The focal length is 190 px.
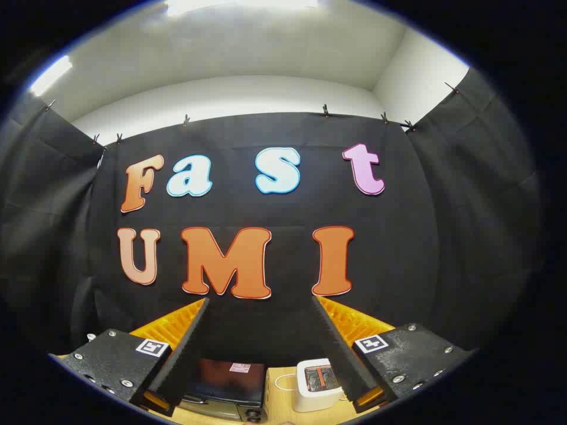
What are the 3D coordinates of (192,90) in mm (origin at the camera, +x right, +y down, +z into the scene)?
(-871, -1481, 1460)

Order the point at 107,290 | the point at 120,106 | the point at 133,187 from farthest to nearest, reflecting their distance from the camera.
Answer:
the point at 120,106 > the point at 133,187 > the point at 107,290

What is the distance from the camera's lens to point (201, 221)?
33.01 inches

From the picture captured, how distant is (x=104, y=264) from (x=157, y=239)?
1.522 feet

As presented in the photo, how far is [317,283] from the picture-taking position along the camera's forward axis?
2.441ft

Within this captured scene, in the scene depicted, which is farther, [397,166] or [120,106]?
[120,106]

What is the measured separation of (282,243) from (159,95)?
219.6 cm

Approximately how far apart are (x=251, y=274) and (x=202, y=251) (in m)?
0.249

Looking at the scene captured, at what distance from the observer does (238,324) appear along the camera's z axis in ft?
2.188

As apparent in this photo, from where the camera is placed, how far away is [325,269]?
76.5 centimetres

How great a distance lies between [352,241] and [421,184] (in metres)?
0.629

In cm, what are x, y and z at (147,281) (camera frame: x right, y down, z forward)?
(-66.4, 39.1, 72.8)

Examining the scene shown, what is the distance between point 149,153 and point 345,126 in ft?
4.189

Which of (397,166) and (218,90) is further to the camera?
(218,90)

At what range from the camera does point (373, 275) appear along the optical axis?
759 mm

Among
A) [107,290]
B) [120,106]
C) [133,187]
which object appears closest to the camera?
[107,290]

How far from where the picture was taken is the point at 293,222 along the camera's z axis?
837 mm

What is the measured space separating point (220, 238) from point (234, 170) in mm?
393

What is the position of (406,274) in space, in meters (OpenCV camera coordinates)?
(0.605, 0.325, 0.756)

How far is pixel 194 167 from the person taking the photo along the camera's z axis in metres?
0.942

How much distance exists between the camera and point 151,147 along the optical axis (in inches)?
40.77

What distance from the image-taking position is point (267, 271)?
0.757 m

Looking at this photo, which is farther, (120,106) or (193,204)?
(120,106)
